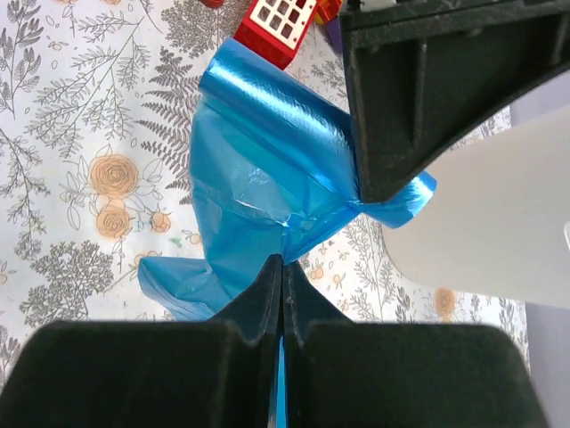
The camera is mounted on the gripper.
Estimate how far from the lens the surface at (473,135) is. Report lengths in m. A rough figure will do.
0.53 metres
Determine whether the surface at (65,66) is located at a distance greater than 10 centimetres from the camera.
yes
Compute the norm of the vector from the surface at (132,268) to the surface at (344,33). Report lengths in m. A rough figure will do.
0.27 metres
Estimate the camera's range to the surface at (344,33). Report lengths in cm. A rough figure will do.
11 centimetres
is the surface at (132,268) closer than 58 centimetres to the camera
yes
